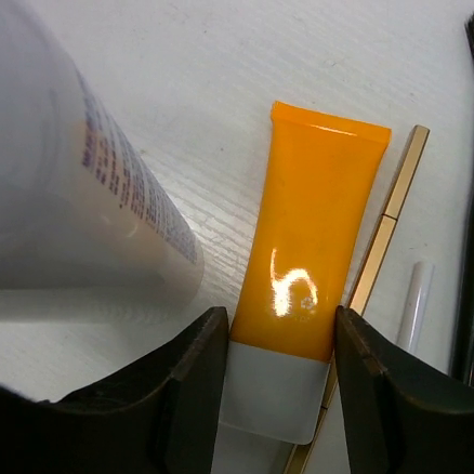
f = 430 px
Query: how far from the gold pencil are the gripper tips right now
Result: 5 cm
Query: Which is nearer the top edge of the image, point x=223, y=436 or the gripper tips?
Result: the gripper tips
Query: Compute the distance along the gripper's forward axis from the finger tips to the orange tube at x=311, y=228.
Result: 2 cm
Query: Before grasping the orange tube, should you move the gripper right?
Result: yes
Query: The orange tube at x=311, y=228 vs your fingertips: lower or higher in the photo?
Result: higher
